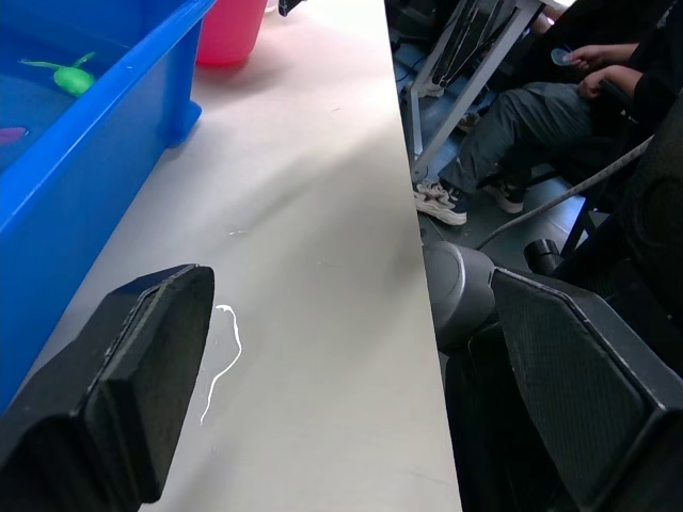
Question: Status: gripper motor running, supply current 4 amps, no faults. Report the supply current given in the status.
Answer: The supply current is 4 amps.

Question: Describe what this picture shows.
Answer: Two dark gripper fingers hang over the edge of a pale tabletop holding a blue bin and a pinkish-red container, with someone sitting in the background.

Question: Are the camera and the point at (330, 210) less than 200 mm apart? True or false?
Answer: false

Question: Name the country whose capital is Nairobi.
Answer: Nairobi is the capital of Kenya.

Question: From this vantage point, how far off is the point at (102, 268) in mm? Leave out the unit.
Answer: 187

Question: If you measured straight from the point at (188, 273) to the spot at (512, 139) with a ruler, what would you get in mm? Leave out the unit.
Answer: 1168

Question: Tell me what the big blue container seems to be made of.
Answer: It seems to be made of plastic.

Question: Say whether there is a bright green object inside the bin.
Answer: Yes, there is.

